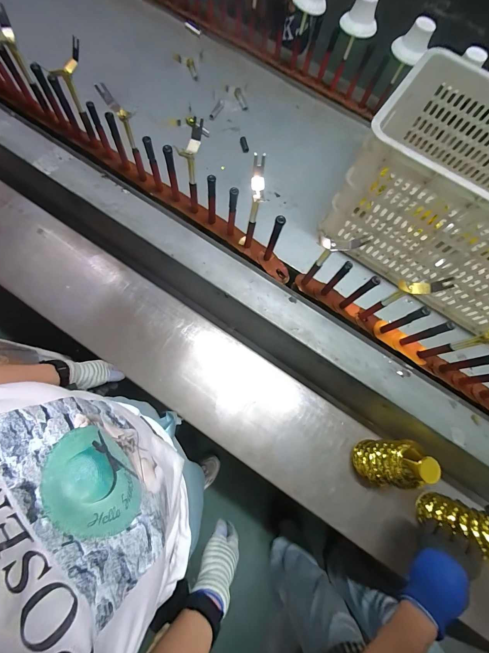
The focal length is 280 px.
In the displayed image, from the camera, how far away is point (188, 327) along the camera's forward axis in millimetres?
807

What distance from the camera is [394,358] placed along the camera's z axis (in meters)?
0.660

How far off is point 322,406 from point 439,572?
37.1 centimetres

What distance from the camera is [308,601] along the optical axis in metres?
0.882

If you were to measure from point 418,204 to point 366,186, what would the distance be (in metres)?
0.105

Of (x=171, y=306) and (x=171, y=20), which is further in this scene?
(x=171, y=20)

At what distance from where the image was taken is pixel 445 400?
0.651m

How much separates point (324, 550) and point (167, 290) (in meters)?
1.252

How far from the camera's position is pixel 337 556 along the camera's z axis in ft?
3.959

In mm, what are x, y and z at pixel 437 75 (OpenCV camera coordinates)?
(431, -563, 616)

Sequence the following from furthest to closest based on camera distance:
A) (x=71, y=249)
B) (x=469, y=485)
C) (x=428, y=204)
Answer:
(x=71, y=249)
(x=469, y=485)
(x=428, y=204)

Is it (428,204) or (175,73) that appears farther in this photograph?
(175,73)

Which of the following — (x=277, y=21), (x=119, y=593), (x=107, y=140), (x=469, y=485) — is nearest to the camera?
(x=119, y=593)

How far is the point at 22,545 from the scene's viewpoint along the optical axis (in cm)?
18.0

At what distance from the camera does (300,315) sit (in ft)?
2.173

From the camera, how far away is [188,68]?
85.3cm

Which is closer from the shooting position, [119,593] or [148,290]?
[119,593]

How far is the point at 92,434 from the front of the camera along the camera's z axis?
264 mm

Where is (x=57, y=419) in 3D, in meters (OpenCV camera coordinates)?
(-0.164, 0.081, 0.249)

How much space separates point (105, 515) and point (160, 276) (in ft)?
2.291

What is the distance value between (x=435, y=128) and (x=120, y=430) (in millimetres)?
951

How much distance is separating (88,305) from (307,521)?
1.253 metres

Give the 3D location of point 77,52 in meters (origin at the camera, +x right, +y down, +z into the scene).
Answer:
(-0.329, -0.538, 0.530)
